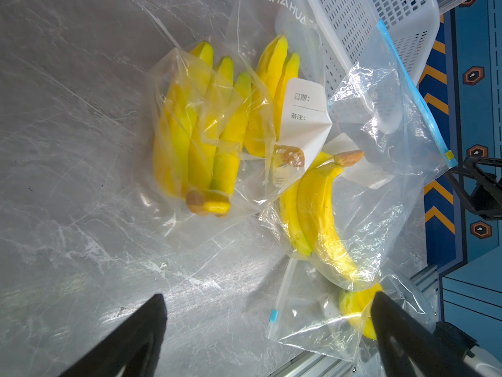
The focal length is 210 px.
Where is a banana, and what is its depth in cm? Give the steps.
Location: (179, 115)
Opposite edges: (159, 122), (191, 129)
Size in pixels = √((191 - 159)² + (129 - 122)²) = 33 px
True size ≈ 2.6 cm
Distance from the camera = focal length · true size / size in pixels = 210 · 2.6 / 33 = 16.5 cm
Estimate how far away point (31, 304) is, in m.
0.188
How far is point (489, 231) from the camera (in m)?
0.568
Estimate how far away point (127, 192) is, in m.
0.228
